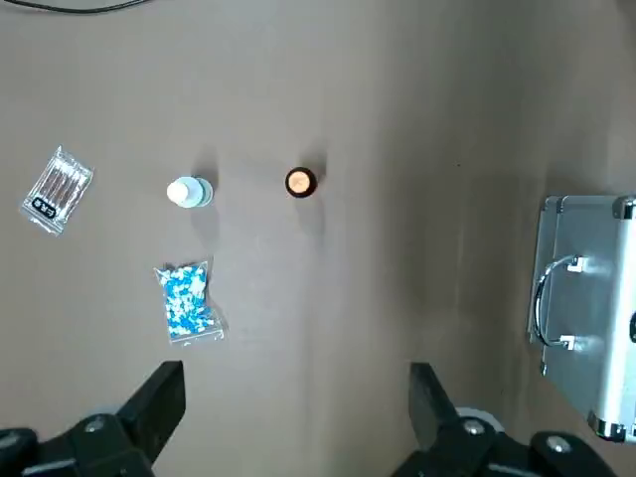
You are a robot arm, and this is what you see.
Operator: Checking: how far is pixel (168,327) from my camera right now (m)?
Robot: 0.660 meters.
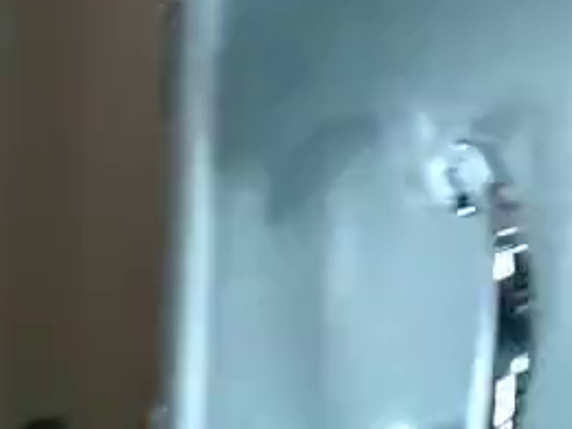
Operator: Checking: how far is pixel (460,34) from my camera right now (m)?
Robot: 0.211 meters.
